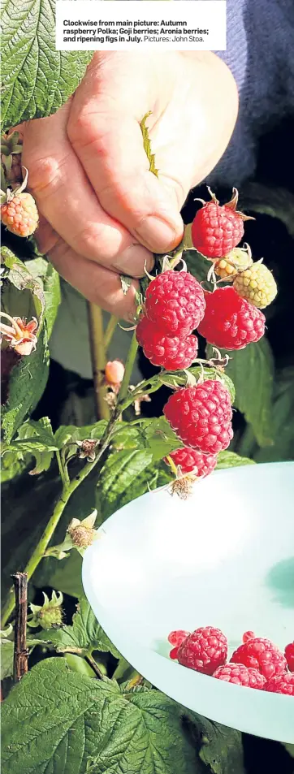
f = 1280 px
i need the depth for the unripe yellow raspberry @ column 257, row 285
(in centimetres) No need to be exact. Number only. 47
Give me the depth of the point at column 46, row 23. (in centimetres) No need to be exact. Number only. 46
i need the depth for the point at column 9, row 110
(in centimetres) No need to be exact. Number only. 46
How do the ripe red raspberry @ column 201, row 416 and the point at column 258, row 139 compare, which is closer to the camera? ripe red raspberry @ column 201, row 416
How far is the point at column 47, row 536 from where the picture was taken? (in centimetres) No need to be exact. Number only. 51
